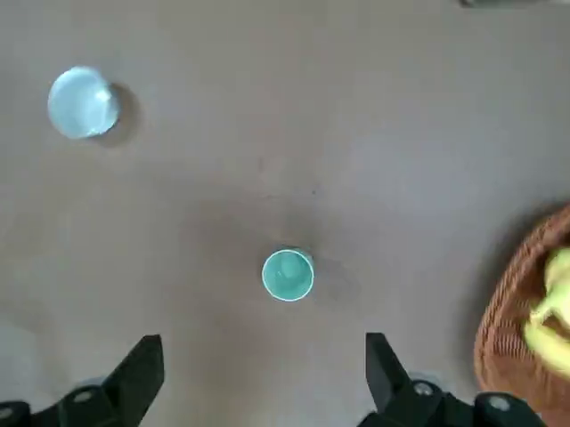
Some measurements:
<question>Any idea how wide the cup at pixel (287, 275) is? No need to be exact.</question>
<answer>Roughly 8 cm.</answer>
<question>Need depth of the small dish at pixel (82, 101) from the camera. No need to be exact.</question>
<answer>Roughly 62 cm.</answer>
